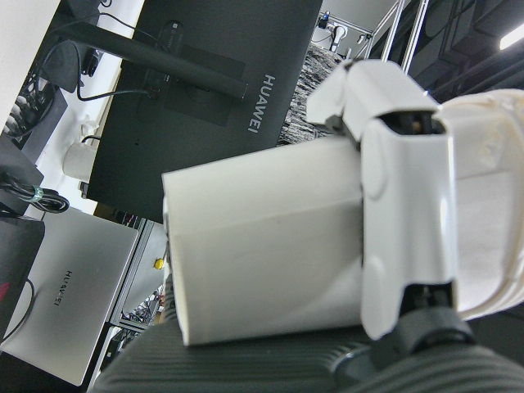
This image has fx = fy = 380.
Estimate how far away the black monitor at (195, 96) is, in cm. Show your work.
True size: about 31.4 cm
Opposite edges: (121, 73), (281, 124)
Apparent size = sqrt((281 - 121)^2 + (124 - 73)^2) = 168 px
Depth = focal length * true size / apparent size = 380 * 31.4 / 168 = 71.0 cm
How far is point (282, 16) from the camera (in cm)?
68.6
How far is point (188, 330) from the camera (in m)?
0.10
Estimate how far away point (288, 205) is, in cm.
9.4
